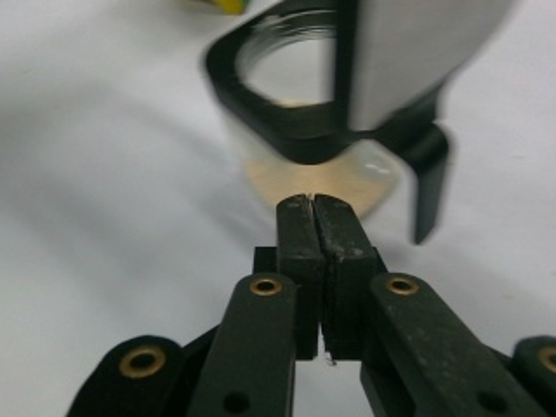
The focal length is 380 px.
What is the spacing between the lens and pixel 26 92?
0.297 metres

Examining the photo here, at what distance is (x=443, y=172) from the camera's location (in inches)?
5.30

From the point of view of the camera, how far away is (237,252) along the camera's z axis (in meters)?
0.197

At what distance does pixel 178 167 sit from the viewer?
0.234 metres

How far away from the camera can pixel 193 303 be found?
0.187 meters

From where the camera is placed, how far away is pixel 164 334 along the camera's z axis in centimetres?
18.2

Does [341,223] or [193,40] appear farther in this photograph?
[193,40]

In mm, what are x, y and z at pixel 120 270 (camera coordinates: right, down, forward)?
(-84, 33, 203)

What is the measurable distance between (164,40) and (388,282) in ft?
0.984

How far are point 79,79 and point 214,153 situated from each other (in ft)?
0.486

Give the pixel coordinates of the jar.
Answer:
[322,174]

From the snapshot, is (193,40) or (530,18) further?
(193,40)

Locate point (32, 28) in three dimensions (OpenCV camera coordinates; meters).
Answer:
(-0.225, -0.164, 0.344)

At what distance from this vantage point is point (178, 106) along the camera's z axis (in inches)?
10.32

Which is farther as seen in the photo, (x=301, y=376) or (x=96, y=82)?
(x=96, y=82)

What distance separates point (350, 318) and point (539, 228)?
149mm

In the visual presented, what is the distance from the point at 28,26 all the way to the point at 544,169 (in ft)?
1.395

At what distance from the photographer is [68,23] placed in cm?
34.0
